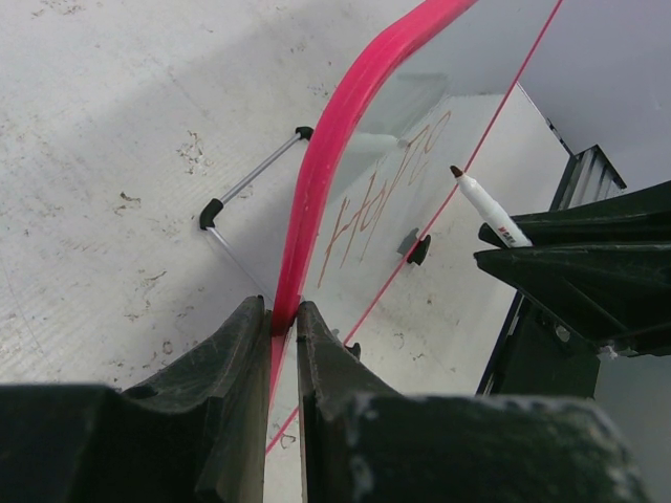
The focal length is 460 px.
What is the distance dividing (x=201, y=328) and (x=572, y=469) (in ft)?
1.006

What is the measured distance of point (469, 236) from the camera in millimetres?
530

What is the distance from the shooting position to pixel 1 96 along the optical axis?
0.915 feet

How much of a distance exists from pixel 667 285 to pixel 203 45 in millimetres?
369

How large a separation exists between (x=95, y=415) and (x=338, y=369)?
2.29 inches

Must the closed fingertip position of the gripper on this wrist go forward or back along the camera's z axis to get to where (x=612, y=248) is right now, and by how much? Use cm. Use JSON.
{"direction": "forward", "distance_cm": 7.5}

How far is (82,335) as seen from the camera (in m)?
0.269

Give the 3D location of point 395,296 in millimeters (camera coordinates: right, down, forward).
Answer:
(56, 42, 435)

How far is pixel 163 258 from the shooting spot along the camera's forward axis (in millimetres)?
313

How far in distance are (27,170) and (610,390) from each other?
690mm

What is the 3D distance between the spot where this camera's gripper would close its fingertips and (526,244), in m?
0.152

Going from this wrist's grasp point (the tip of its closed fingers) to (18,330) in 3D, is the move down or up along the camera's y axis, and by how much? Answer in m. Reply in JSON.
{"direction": "down", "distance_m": 0.028}

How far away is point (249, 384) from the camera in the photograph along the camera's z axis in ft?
0.318

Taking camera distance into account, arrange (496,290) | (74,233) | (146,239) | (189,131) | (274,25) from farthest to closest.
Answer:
(496,290), (274,25), (189,131), (146,239), (74,233)

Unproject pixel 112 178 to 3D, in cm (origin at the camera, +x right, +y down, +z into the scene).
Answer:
(-15.7, -5.1, 30.8)

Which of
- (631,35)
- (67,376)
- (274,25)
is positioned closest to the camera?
(67,376)

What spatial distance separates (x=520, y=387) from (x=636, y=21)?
53.5 centimetres

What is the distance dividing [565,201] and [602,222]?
19.78 inches

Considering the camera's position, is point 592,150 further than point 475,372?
Yes

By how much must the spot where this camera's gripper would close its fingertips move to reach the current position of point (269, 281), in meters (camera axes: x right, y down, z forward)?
(-0.035, 0.005, 0.211)

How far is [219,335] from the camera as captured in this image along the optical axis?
0.346 feet

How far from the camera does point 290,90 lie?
0.431 meters

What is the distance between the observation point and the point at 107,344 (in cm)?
27.6

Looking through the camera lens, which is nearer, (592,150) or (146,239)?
(146,239)

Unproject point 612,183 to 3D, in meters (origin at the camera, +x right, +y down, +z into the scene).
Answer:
(0.467, -0.114, 0.804)

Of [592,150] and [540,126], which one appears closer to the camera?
[540,126]

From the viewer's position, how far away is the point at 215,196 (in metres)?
0.352
